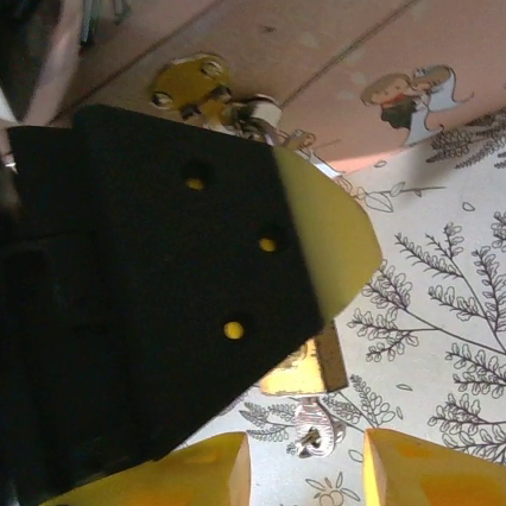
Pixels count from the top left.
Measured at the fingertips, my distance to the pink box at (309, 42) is 9 cm.
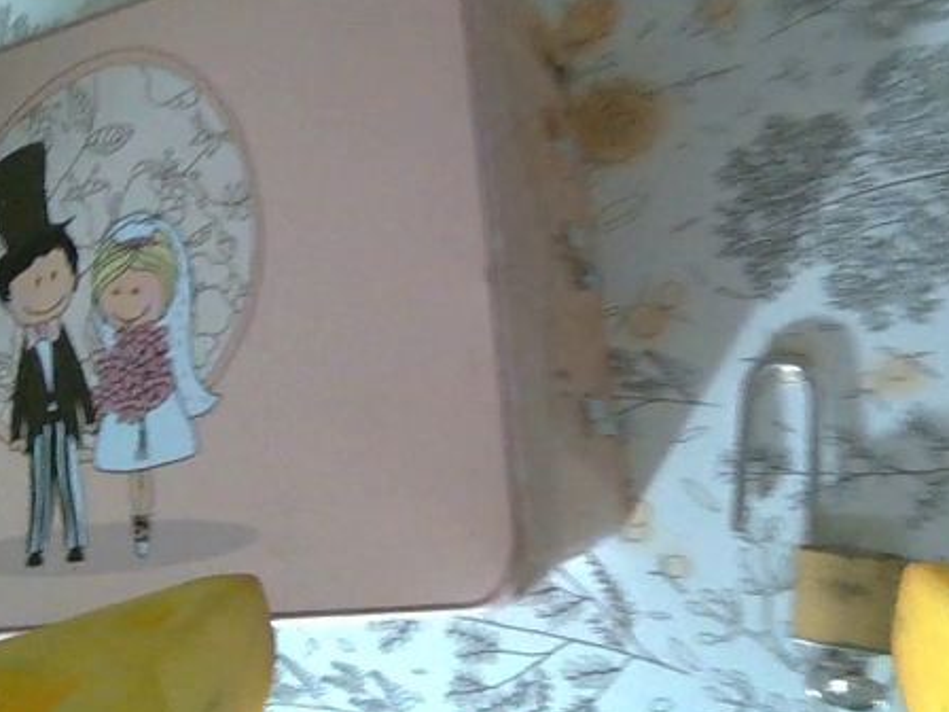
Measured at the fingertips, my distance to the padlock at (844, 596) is 16 cm.
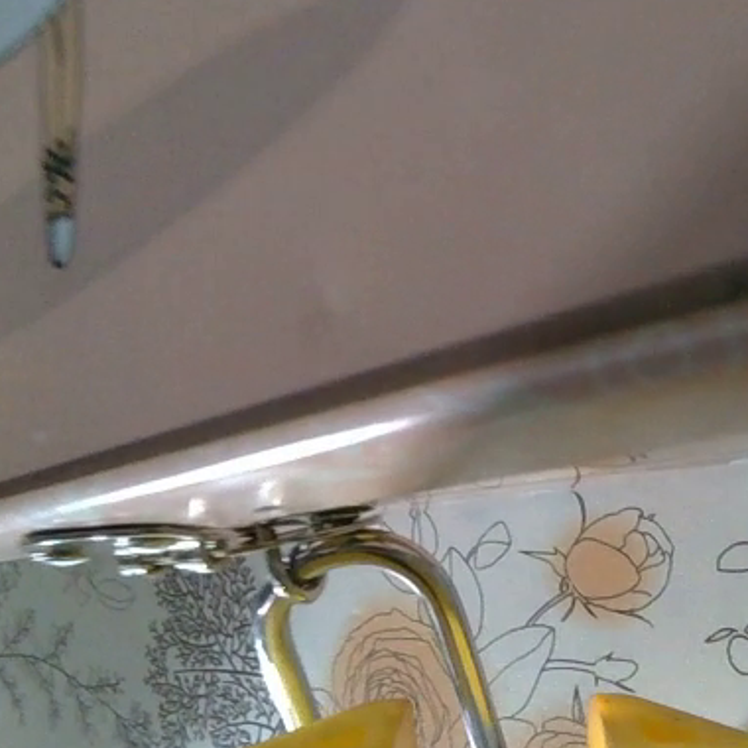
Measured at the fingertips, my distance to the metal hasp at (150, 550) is 5 cm.
